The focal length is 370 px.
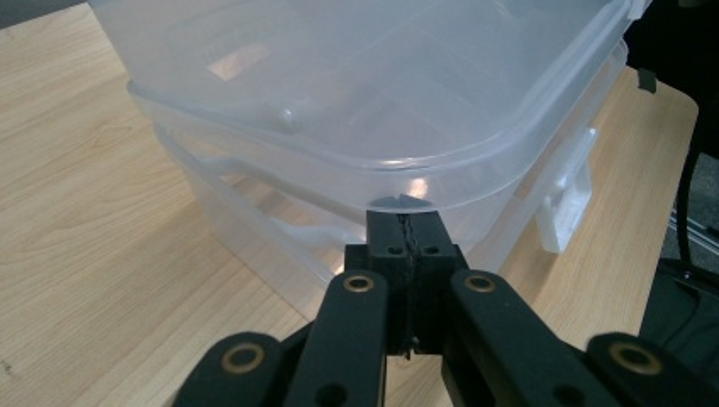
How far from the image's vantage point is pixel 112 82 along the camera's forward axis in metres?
0.342

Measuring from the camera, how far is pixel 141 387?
8.12 inches

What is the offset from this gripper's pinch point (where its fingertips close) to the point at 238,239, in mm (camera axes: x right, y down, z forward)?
(-89, 16, 128)

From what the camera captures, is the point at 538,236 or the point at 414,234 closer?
the point at 414,234

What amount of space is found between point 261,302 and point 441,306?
0.188m

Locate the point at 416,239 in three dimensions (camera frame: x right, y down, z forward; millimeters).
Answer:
(13, 9, 87)

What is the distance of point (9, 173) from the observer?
0.895 ft

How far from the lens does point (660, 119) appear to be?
40.8 cm

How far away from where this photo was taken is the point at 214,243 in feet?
0.861

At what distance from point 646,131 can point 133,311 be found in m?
0.501

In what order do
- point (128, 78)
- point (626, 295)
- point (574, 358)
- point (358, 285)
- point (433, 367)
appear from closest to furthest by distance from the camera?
point (574, 358), point (358, 285), point (433, 367), point (626, 295), point (128, 78)

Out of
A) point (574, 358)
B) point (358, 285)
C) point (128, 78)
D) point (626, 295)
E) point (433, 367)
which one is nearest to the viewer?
point (574, 358)

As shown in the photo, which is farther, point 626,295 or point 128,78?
point 128,78

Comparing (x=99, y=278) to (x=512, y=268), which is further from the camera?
(x=512, y=268)

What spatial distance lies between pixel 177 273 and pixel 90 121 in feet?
0.566

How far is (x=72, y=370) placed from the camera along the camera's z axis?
20.6 centimetres

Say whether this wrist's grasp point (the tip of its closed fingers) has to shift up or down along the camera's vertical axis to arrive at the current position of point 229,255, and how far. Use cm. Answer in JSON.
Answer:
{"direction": "down", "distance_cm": 2.9}

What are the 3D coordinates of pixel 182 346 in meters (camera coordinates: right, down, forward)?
(-0.107, 0.086, 0.221)

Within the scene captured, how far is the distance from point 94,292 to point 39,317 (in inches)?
1.15

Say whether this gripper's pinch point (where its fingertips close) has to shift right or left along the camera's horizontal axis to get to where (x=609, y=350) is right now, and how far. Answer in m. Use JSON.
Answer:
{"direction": "right", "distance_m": 0.029}

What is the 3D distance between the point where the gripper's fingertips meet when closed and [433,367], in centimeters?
16.1

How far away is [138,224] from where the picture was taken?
0.862ft

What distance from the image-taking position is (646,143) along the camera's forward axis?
1.254 feet

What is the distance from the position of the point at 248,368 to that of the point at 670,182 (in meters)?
0.439

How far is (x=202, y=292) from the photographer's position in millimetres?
242

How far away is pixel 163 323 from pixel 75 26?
1.138ft

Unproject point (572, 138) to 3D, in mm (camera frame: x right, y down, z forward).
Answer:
(132, -41, 227)
